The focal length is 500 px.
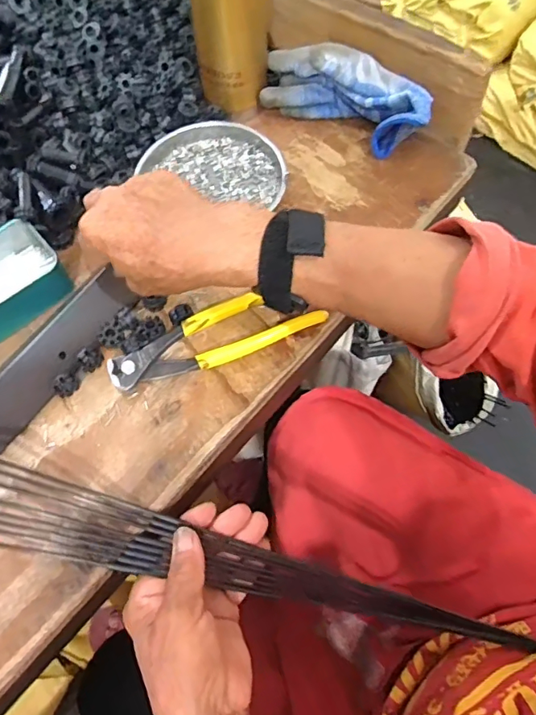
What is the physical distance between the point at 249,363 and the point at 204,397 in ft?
0.14

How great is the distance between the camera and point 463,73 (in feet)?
1.34

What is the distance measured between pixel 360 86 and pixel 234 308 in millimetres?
234

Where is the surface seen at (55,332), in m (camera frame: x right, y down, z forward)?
(-0.158, -0.019, 0.370)

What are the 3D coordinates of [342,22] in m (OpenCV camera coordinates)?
(0.067, -0.303, 0.449)

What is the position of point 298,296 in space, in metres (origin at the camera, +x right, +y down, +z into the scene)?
(0.018, -0.036, 0.294)

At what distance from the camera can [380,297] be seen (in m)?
0.28

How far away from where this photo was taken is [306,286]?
29.0cm

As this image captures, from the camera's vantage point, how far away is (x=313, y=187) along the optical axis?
0.45 meters

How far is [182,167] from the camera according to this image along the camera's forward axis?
1.511 ft

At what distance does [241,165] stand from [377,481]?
1.056ft

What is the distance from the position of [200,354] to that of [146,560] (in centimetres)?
14.6

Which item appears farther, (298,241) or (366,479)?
(366,479)

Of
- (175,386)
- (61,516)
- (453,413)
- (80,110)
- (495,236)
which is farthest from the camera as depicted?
(453,413)

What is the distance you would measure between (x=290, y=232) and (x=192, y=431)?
0.519 ft

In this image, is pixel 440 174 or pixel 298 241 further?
pixel 440 174

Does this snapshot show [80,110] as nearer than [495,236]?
No

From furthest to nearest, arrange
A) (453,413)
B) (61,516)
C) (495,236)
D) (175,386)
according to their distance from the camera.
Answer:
(453,413) → (175,386) → (61,516) → (495,236)

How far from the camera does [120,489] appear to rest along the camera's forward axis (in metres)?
0.34

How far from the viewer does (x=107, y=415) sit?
363mm

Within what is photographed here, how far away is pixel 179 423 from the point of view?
35.6 centimetres

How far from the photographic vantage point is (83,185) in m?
0.43

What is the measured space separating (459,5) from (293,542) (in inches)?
59.15
